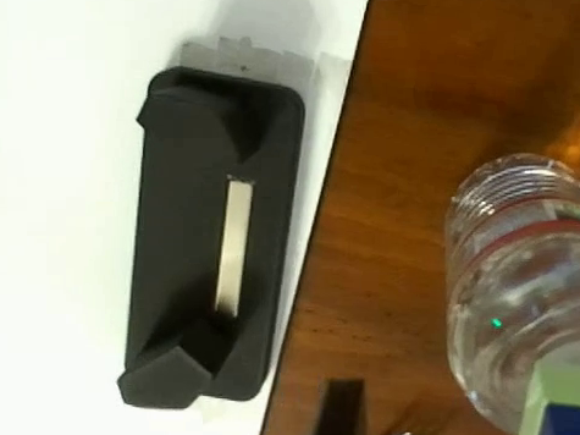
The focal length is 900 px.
### In this picture, how far from the camera is pixel (279,386)? Measure in centimeters.
41.8 centimetres

### 10 centimetres: is pixel (529,337) farther than that from the camera? Yes or no?
Yes

### Work out how far pixel (427,15) is from the camera's viewpoint. Measure in centimeters.
37.0 centimetres

### is the camera less than 40 centimetres away from pixel (473,324)
Yes or no?
Yes

### What distance is there between pixel (473,324) and pixel (110,231)? Measure in centimeters.
21.2 centimetres

